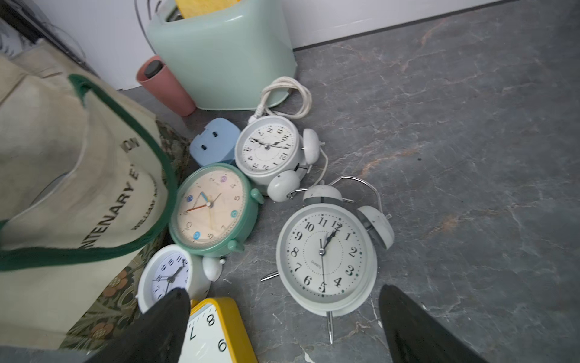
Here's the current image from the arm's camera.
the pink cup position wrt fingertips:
0.242 m left, 0.065 m up, 0.374 m forward.
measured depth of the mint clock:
0.281 m.
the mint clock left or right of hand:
Left.
